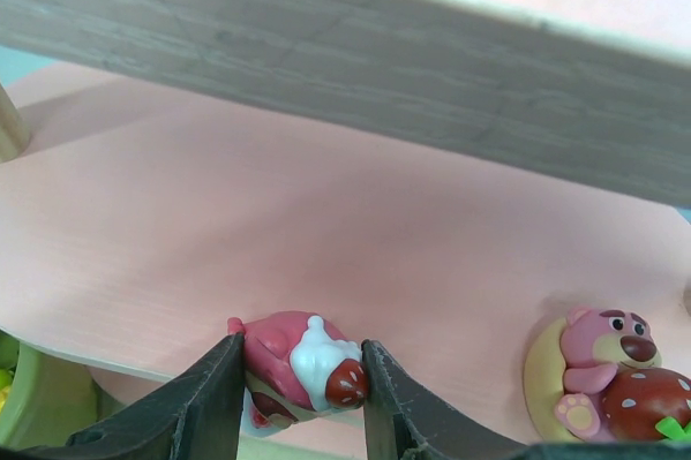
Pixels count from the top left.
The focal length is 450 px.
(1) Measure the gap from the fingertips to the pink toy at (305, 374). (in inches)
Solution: approx 1.1in
